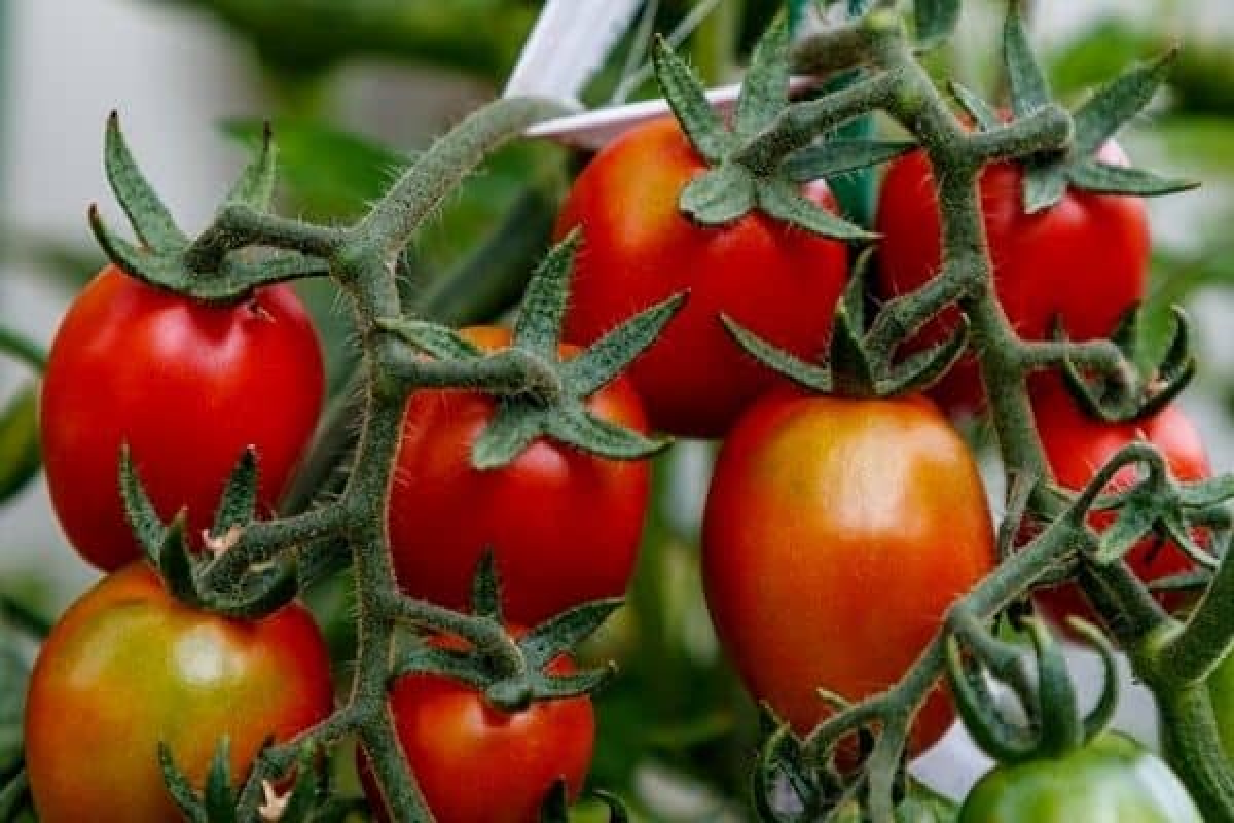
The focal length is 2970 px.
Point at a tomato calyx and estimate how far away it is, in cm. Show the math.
Location: (541, 371)
Endpoints: (406, 363), (620, 371)
Apparent size = √((620 - 406)² + (371 - 363)²) = 214 px
True size ≈ 2.6 cm
Depth = focal length × true size / apparent size = 2970 × 2.6 / 214 = 36.1 cm
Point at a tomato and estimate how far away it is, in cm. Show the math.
Location: (840, 546)
Endpoints: (803, 731), (868, 402)
Apparent size = √((868 - 803)² + (731 - 402)²) = 335 px
True size ≈ 4.3 cm
Depth = focal length × true size / apparent size = 2970 × 4.3 / 335 = 38.1 cm
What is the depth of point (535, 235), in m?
0.48
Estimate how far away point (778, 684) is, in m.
0.38
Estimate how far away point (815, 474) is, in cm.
37.8
